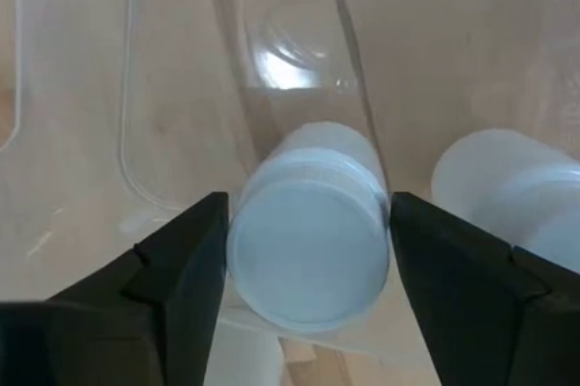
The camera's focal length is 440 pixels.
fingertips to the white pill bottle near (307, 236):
0.6 inches
